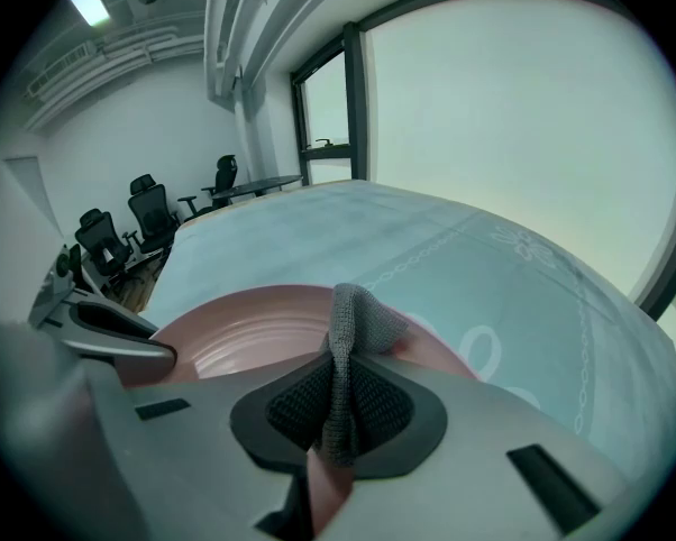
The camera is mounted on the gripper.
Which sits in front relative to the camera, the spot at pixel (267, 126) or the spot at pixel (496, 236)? The spot at pixel (496, 236)
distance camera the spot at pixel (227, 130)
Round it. ~165 cm
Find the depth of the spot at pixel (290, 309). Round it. ~14 cm
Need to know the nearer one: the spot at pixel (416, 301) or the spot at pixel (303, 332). The spot at pixel (303, 332)
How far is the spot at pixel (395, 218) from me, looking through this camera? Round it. ~34 cm
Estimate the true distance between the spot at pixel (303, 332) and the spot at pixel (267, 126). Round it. ~203 cm
